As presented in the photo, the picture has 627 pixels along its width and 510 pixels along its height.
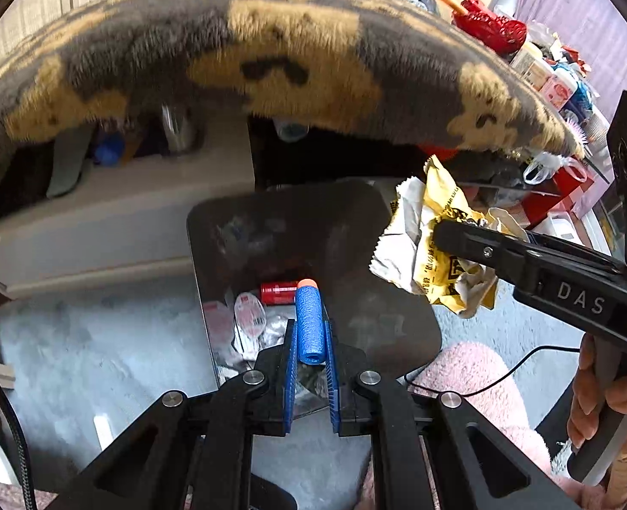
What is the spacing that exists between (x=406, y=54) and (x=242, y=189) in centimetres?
19.4

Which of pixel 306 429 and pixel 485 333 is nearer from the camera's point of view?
pixel 306 429

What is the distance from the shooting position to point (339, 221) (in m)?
0.244

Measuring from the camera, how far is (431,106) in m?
0.166

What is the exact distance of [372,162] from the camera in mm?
308

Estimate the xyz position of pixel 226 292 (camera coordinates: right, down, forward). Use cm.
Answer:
(-6.6, 2.8, 19.1)

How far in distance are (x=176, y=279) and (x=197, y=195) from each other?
0.221 m

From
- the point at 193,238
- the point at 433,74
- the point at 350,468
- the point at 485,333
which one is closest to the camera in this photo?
the point at 433,74

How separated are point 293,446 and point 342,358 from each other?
36.6cm

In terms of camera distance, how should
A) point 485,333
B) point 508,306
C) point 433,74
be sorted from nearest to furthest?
point 433,74 → point 485,333 → point 508,306

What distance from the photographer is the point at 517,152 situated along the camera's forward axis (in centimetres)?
41.9

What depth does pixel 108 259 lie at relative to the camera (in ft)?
0.977

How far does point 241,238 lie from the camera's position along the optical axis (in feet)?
0.701

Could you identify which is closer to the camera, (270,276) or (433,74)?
(433,74)

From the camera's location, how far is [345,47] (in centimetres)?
11.5

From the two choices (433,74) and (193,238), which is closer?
(433,74)

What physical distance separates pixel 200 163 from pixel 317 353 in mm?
228

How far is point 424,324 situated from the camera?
21.4 cm

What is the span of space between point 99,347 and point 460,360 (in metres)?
0.608

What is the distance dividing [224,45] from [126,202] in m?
0.192

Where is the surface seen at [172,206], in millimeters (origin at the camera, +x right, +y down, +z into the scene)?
(-147, -52, 242)

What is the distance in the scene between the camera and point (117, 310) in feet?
1.151

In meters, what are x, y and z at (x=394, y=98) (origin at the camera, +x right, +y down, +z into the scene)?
(0.057, -0.111, 0.157)
